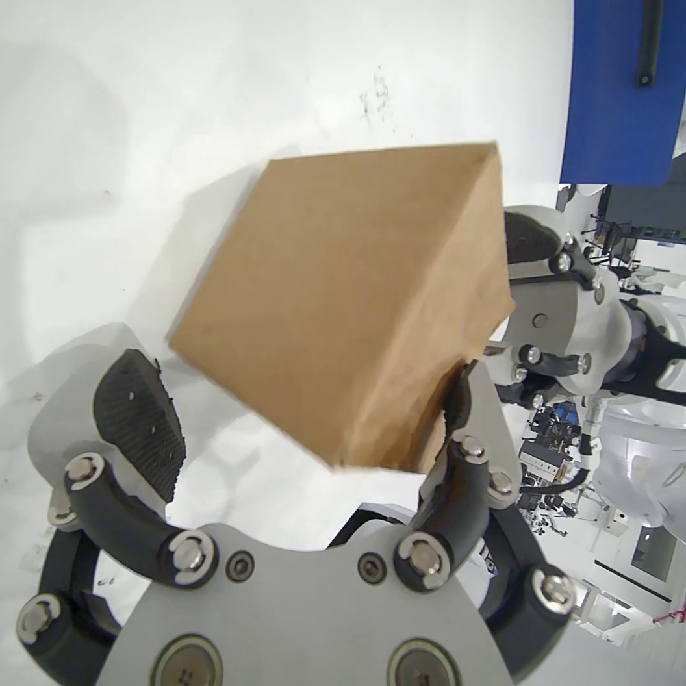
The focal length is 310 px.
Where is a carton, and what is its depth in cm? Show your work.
Pixel: (348, 304)
Edges: (281, 431), (433, 146)
Size in the image = √((433 - 281)² + (431 - 146)²) = 323 px
Real size ≈ 8.7 cm
Distance = focal length · real size / size in the image = 310 · 8.7 / 323 = 8.3 cm
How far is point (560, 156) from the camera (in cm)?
39.0
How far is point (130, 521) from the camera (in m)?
0.06
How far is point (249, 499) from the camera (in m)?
0.17
